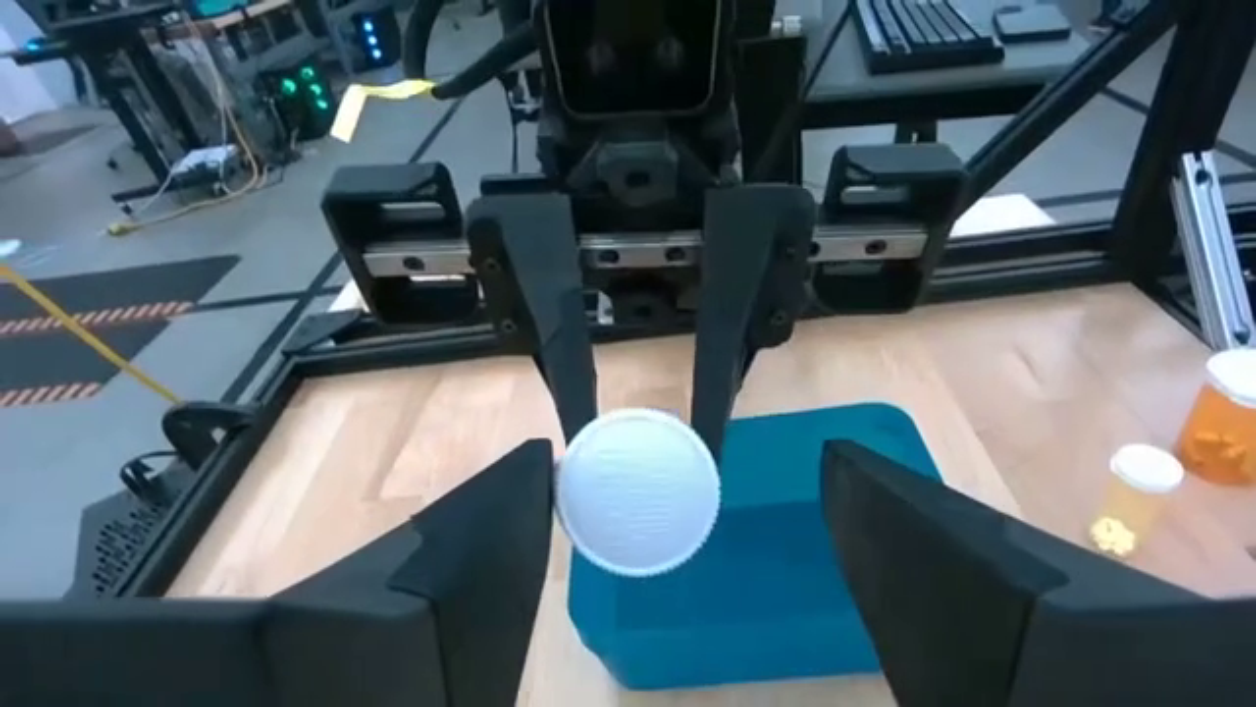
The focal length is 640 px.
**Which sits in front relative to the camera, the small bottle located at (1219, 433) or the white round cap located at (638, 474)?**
white round cap

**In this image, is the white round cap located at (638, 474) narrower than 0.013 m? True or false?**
False.

